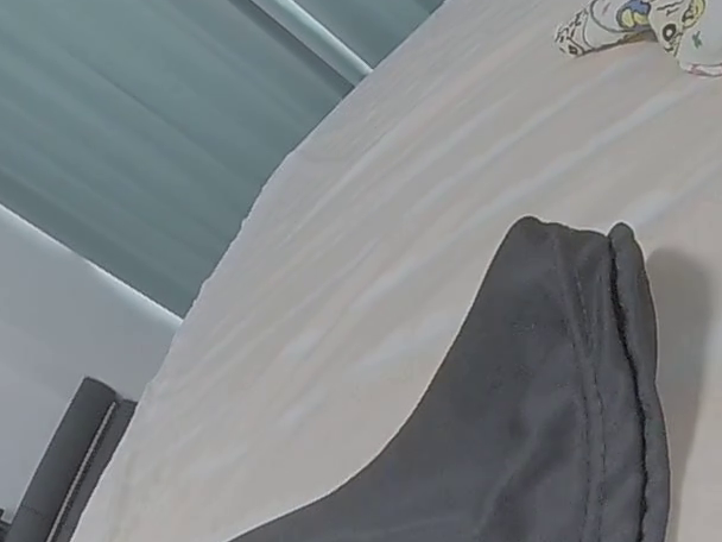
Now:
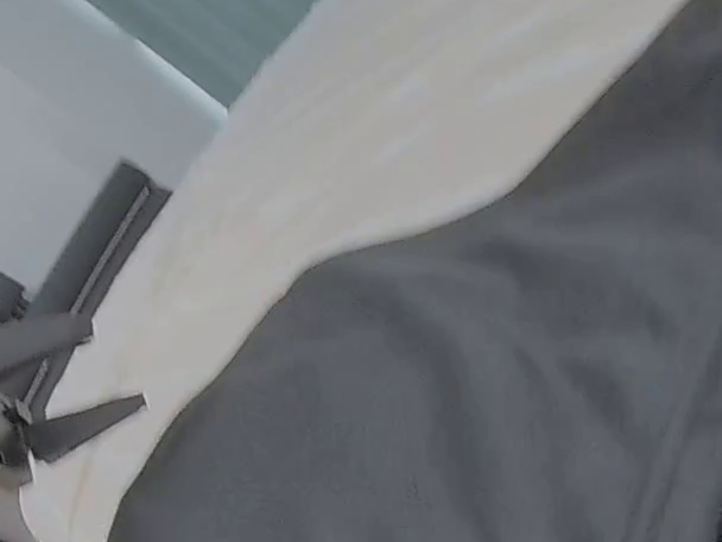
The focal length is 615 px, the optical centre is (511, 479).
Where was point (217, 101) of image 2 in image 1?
[170, 311]
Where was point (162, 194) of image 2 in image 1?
[127, 407]
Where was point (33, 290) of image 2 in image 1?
[10, 514]
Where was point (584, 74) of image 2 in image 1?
[446, 340]
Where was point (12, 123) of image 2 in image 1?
out of view
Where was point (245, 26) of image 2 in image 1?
[185, 237]
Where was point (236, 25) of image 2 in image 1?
[177, 237]
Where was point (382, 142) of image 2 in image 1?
[286, 404]
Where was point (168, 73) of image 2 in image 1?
[119, 289]
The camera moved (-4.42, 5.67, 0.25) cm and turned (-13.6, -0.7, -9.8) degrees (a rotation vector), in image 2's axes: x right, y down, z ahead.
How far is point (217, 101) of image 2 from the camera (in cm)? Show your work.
Same point in image 1: (170, 311)
Lens distortion: too large to triangulate
Depth: about 226.1 cm
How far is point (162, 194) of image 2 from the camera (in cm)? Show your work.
Same point in image 1: (127, 407)
Lens distortion: too large to triangulate
Depth: about 217.1 cm
